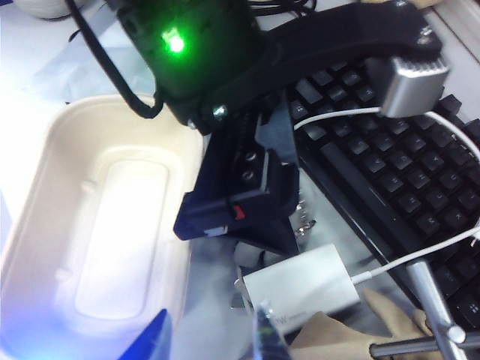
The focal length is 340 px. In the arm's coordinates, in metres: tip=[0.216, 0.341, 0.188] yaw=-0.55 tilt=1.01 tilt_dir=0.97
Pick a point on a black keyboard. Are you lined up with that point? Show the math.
Black keyboard: pixel (402, 181)
Spot straight below the gripper: (214, 334)
Error right in the picture ≈ 0.138 m
Error up in the picture ≈ 0.108 m
Picture right, in the arm's axes = (cos(yaw), sin(yaw)) = (cos(-0.55), sin(-0.55)) = (0.853, -0.523)
Picture up, in the arm's axes = (-sin(yaw), cos(yaw)) = (0.523, 0.853)
Move = error right × picture right + error up × picture up = 0.138 × (0.853, -0.523) + 0.108 × (0.523, 0.853) = (0.174, 0.020) m
Target = tip + move = (0.216, 0.341) + (0.174, 0.020) = (0.390, 0.361) m
Length of the move = √(0.174² + 0.020²) = 0.175 m
Lined up (within 0.02 m)? 0.175 ≥ 0.02, so no
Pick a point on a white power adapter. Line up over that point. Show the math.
White power adapter: pixel (310, 283)
Spot straight below the gripper: (214, 334)
Error right in the picture ≈ 0.061 m
Error up in the picture ≈ 0.030 m
Picture right, in the arm's axes = (cos(yaw), sin(yaw)) = (cos(-0.55), sin(-0.55)) = (0.853, -0.523)
Picture up, in the arm's axes = (-sin(yaw), cos(yaw)) = (0.523, 0.853)
Move = error right × picture right + error up × picture up = 0.061 × (0.853, -0.523) + 0.030 × (0.523, 0.853) = (0.068, -0.006) m
Target = tip + move = (0.216, 0.341) + (0.068, -0.006) = (0.284, 0.335) m
Length of the move = √(0.068² + (-0.006)²) = 0.068 m
Lined up before the move (within 0.02 m)? 0.068 ≥ 0.02, so no
